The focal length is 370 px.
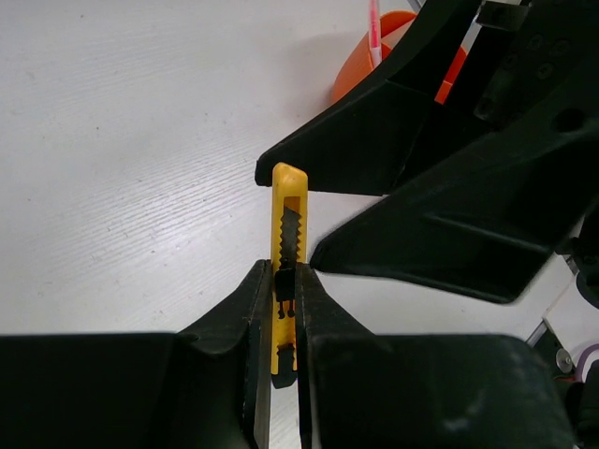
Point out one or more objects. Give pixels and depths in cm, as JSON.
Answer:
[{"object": "pink pen", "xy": [373, 33], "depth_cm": 33.1}, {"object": "yellow-black cutter-like pen", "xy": [288, 221], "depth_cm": 14.3}]

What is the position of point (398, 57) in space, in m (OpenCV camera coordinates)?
(0.040, -0.072, 0.153)

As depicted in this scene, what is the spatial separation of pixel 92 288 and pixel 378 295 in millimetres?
265

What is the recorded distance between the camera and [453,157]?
11.0 cm

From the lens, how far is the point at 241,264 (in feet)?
1.094

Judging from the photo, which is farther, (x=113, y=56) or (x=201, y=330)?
(x=113, y=56)

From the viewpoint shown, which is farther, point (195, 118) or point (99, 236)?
point (195, 118)

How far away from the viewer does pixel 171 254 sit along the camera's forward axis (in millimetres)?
311

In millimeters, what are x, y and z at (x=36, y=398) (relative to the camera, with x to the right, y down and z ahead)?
(-23, 14, 31)

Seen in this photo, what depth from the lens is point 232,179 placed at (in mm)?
352

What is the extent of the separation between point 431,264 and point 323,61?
0.384m

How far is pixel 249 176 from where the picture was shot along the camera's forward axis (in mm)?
360

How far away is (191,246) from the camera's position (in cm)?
31.9

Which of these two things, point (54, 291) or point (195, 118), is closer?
point (54, 291)

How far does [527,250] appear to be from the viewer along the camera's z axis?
4.88 inches

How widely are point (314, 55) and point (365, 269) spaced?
39.3 centimetres

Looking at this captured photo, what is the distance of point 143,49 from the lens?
349 mm

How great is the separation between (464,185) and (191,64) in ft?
1.119
